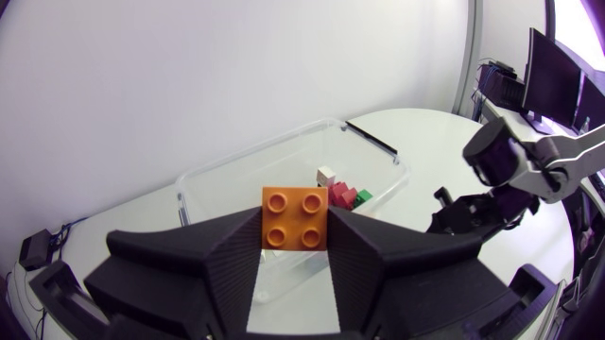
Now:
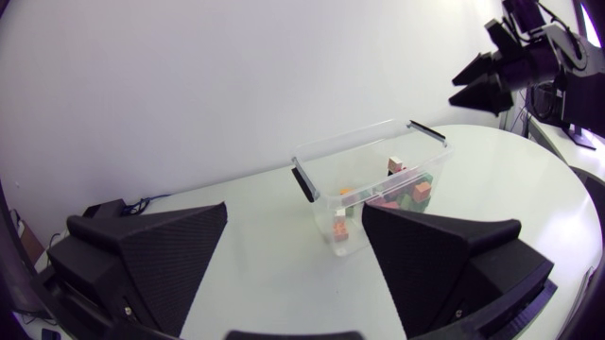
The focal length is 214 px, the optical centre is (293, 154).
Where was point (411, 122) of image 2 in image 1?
[348, 124]
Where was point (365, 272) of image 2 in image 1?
[295, 322]
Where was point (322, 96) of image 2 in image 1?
[233, 85]
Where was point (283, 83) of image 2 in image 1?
[181, 74]
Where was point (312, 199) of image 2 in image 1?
hidden
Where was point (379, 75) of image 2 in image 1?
[308, 53]
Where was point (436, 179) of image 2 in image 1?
[382, 206]
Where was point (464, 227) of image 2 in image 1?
on the gripper
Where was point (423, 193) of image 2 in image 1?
hidden
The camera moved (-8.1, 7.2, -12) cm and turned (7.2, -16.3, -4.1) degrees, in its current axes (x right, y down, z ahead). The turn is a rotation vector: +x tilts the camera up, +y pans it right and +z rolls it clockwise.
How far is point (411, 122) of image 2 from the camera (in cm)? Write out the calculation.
Same point in image 1: (348, 124)
Lens distortion: too large to triangulate
Estimated depth ≈ 42.4 cm
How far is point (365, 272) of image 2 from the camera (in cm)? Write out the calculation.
Same point in image 1: (295, 322)
Lens distortion: too large to triangulate
Estimated depth ≈ 33.1 cm
